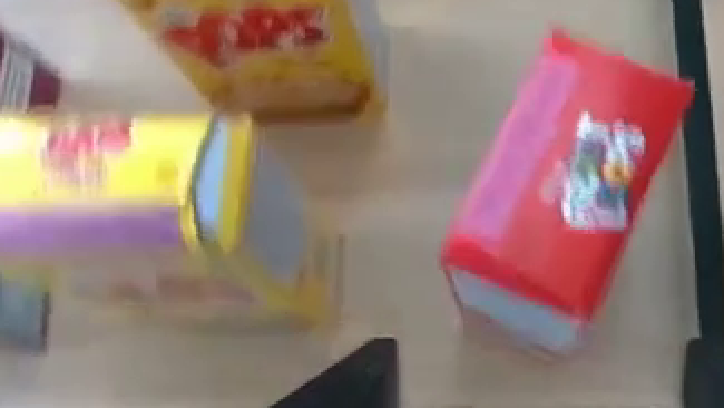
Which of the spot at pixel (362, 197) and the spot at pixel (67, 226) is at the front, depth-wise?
The spot at pixel (67, 226).
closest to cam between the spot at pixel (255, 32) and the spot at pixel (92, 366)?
The spot at pixel (255, 32).
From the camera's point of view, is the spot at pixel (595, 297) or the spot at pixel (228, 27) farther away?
The spot at pixel (228, 27).
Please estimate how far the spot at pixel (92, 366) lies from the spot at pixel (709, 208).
Around 26.0 centimeters.
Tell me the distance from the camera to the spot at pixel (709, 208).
Around 25.9 centimeters.
